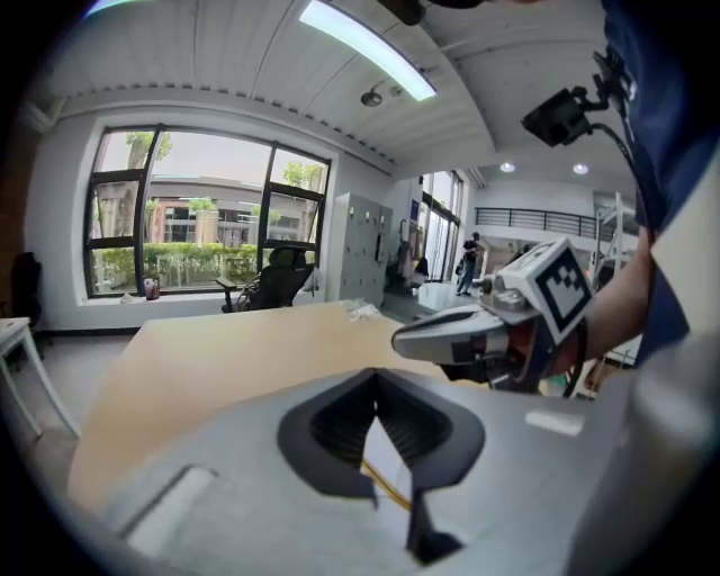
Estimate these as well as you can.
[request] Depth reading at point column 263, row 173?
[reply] about 1.906 m
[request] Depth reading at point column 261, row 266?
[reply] about 2.166 m
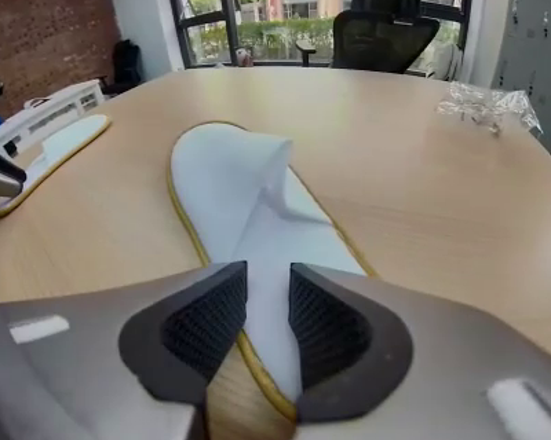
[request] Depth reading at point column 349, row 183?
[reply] about 0.156 m
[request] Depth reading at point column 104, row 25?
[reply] about 1.573 m
